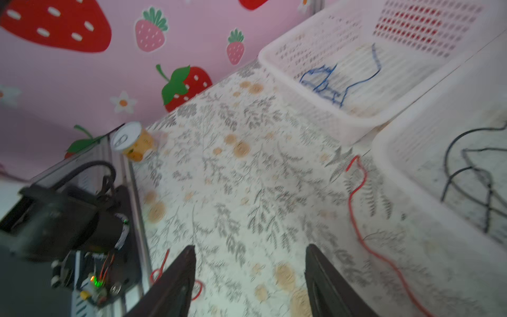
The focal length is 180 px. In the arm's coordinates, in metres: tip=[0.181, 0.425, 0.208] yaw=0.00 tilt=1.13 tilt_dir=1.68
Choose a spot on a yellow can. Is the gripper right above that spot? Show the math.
Yellow can: at (134, 142)
Going straight down, the gripper lands at: (281, 284)
Error right in the image ≈ -0.285 m
Error up in the image ≈ 0.232 m
Image right, in the arm's axes = (cos(yaw), sin(yaw)) = (cos(0.00), sin(0.00)) = (1.000, 0.000)
Image up, in the arm's axes = (-sin(yaw), cos(yaw)) = (0.000, 1.000)
Move = error right × image right + error up × image up = -0.285 × (1.000, 0.000) + 0.232 × (0.000, 1.000) = (-0.285, 0.232) m
Target = tip + move = (0.181, 0.425) + (-0.285, 0.232) = (-0.104, 0.657) m
Distance to move = √((-0.285)² + 0.232²) = 0.367 m
Lined up (within 0.02 m)? 0.367 ≥ 0.02, so no
